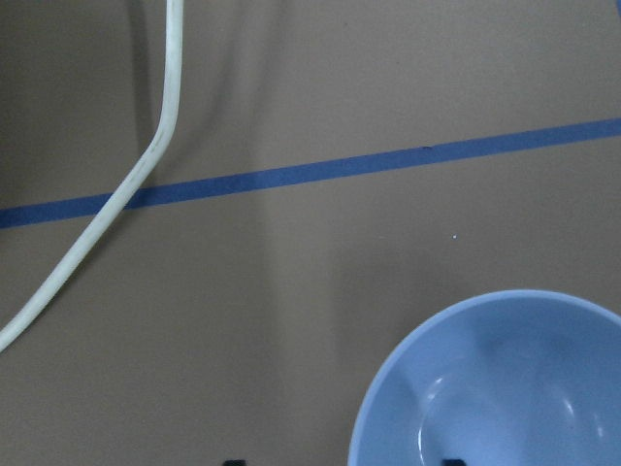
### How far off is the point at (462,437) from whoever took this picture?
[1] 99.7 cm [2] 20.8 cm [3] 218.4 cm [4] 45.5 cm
2

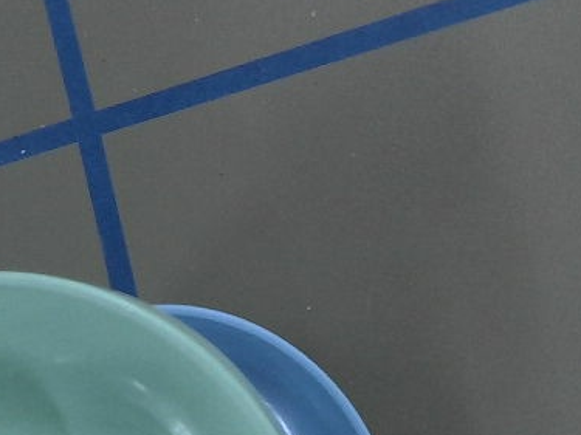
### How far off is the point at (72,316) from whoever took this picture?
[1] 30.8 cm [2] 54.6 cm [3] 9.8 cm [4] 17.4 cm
4

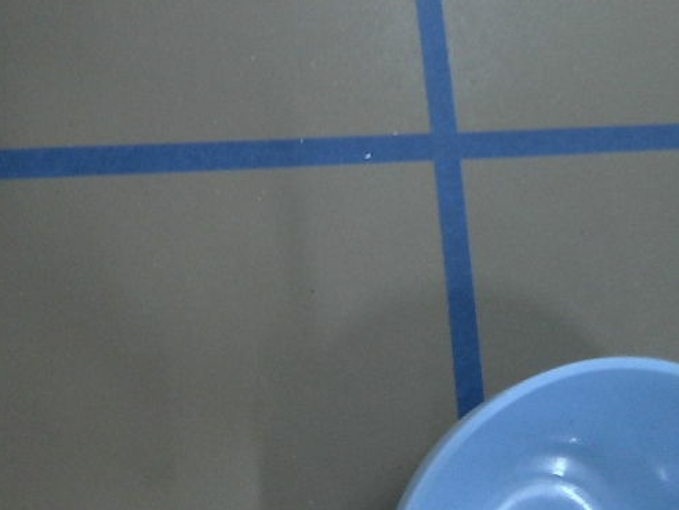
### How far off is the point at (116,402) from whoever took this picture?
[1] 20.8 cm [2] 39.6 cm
1

